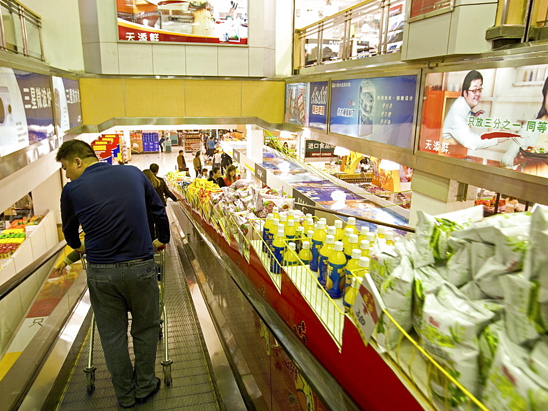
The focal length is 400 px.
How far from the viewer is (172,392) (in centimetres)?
304

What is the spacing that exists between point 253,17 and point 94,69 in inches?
146

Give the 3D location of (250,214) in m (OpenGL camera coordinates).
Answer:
(-0.28, -0.11, -4.61)

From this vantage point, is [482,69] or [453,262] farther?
[482,69]

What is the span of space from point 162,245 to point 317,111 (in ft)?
17.5

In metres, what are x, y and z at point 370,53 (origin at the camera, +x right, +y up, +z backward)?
(1.52, 2.40, -6.38)

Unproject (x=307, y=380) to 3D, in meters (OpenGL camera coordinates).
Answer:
(0.17, -0.89, -2.05)

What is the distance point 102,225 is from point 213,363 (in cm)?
153

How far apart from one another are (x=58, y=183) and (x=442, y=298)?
36.5 feet

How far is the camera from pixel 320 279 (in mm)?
2797

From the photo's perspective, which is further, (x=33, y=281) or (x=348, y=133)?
(x=348, y=133)

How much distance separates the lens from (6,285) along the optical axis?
3.23 meters

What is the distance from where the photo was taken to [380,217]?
6529mm

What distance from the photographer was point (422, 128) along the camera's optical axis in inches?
186

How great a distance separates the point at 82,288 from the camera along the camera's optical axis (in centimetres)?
469

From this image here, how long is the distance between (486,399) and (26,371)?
10.2 feet

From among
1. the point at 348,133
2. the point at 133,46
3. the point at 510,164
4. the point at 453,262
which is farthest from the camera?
the point at 133,46

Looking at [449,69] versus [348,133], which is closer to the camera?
[449,69]

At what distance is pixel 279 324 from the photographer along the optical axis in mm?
2504

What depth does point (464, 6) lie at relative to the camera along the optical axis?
391 cm

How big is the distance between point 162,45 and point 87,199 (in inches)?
282

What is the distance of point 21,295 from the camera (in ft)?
16.5

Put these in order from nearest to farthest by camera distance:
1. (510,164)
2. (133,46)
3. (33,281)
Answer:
(510,164), (33,281), (133,46)
